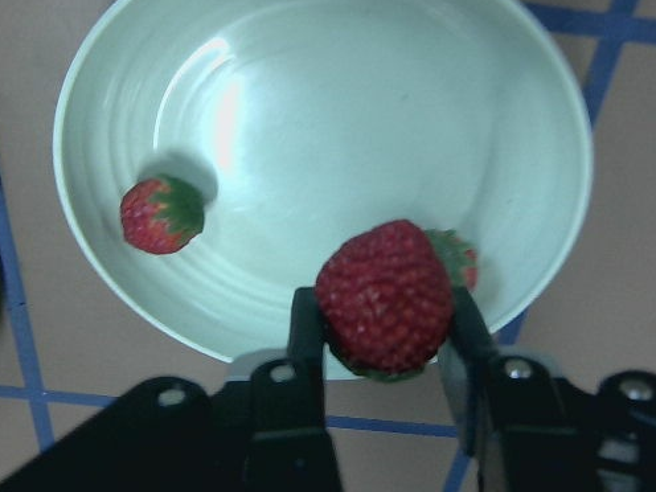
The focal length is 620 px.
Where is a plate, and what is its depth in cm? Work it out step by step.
Location: (343, 81)
Edge pixels: (54, 166), (584, 106)
Size in the image = √((584 − 54)² + (166 − 106)²) = 533 px
Physical size ≈ 18.8 cm
Depth = focal length × physical size ÷ size in the image = 620 × 18.8 ÷ 533 = 21.9 cm
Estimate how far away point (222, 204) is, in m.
0.257
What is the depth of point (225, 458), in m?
0.098
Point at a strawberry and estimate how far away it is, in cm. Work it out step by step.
Location: (163, 206)
Edge pixels: (121, 214), (203, 214)
Size in the image = 203 − 121 = 82 px
Physical size ≈ 3.1 cm
Depth = focal length × physical size ÷ size in the image = 620 × 3.1 ÷ 82 = 23.4 cm
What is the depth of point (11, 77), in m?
0.235
